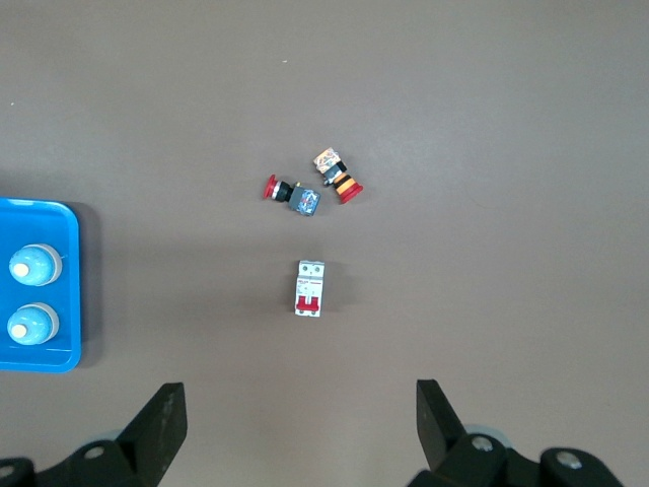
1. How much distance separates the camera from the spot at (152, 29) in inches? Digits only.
21.9
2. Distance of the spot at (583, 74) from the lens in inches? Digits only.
22.1
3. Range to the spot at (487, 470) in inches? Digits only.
3.7
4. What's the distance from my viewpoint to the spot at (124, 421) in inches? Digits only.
25.2
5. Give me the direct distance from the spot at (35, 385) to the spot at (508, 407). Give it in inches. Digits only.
30.2
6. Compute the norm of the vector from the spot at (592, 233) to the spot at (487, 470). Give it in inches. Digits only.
24.6
